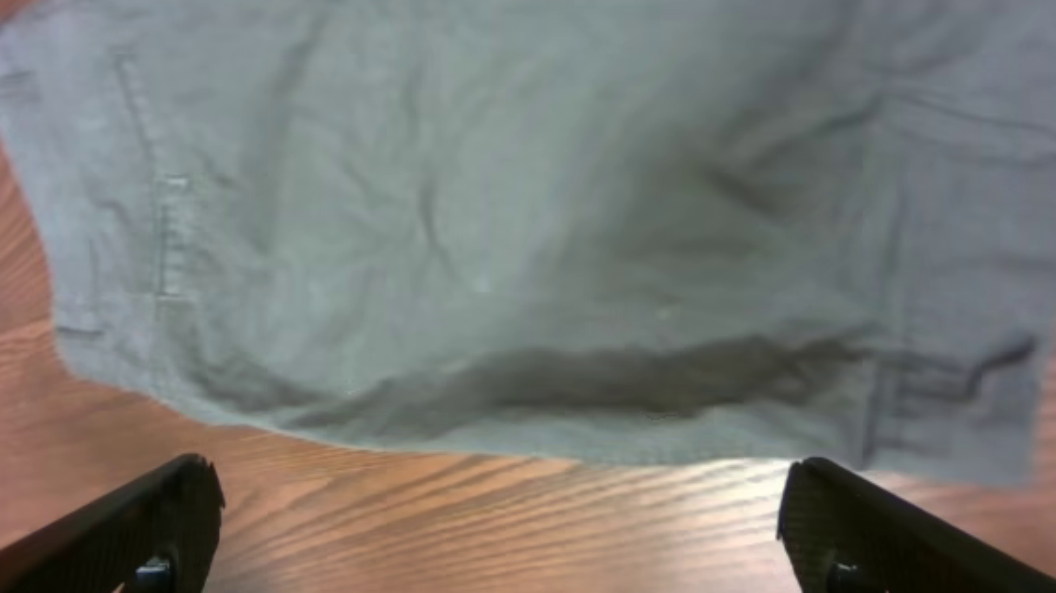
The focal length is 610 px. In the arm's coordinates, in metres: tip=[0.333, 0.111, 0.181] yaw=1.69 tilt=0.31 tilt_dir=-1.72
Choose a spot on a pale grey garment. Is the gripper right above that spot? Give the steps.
Pale grey garment: at (610, 197)
Where the gripper would land: (629, 206)
Error right in the picture ≈ -0.009 m
Error up in the picture ≈ 0.003 m
Picture right, in the arm's axes = (cos(yaw), sin(yaw)) = (cos(1.69), sin(1.69)) = (-0.119, 0.993)
Picture up, in the arm's axes = (-sin(yaw), cos(yaw)) = (-0.993, -0.119)
Move = error right * picture right + error up * picture up = -0.009 * (-0.119, 0.993) + 0.003 * (-0.993, -0.119) = (-0.002, -0.009) m
New position = tip + move = (0.333, 0.111) + (-0.002, -0.009) = (0.331, 0.102) m
Distance to move = sqrt((-0.002)^2 + (-0.009)^2) = 0.009 m
Lined up (within 0.02 m)? 0.009 < 0.02, so yes
